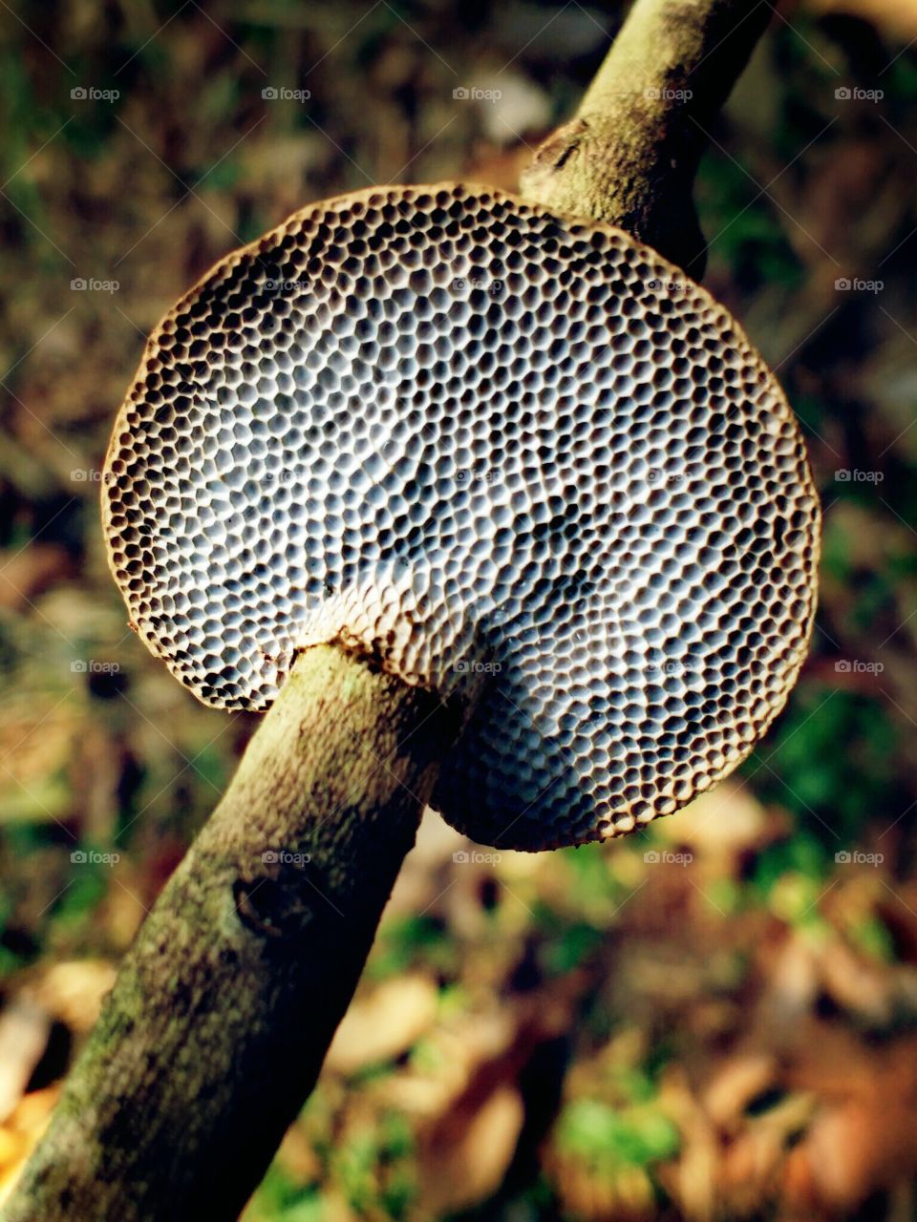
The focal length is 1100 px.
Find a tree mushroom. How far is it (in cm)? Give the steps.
Position in the image: (475, 500)
Opposite edges: (152, 339), (802, 657)
Span in pixels = √((802 − 152)² + (657 − 339)²) = 724 px
True span ≈ 6.0 cm
Depth = focal length × true span / span in pixels = 1100 × 6.0 / 724 = 9.1 cm
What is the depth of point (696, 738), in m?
0.099
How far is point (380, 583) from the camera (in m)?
0.095
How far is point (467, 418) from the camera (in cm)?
8.8
